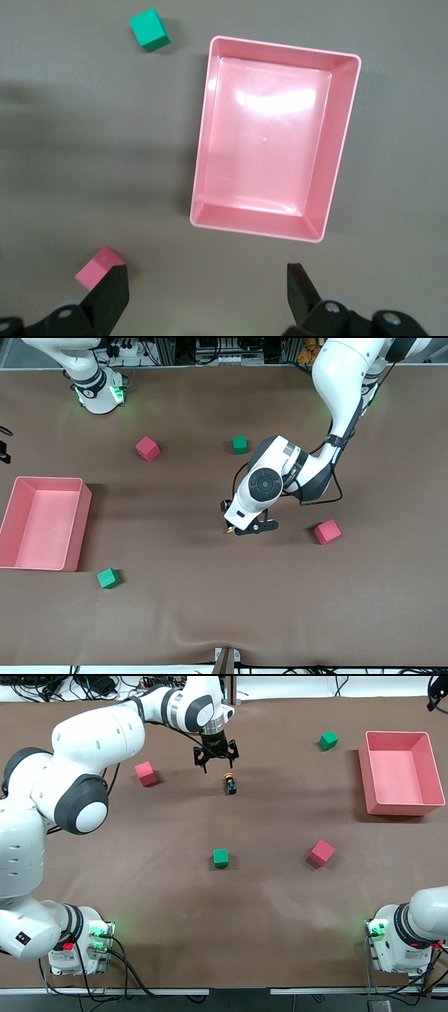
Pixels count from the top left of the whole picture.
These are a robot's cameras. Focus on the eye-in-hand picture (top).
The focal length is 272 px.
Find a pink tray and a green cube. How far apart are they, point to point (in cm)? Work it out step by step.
Pink tray: at (203, 161), depth ≈ 51.3 cm
Green cube: at (149, 29), depth ≈ 47.1 cm
Offset in the image plane ≈ 24.7 cm
Depth offset = 51.3 − 47.1 = 4.2 cm
Distance = √(offset in the image plane² + depth offset²) = √(24.7² + 4.2²) = 25.1 cm
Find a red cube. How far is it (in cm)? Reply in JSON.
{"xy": [98, 269], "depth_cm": 55.6}
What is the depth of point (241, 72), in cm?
52.5
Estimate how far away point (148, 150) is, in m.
0.562
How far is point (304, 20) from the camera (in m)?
0.504
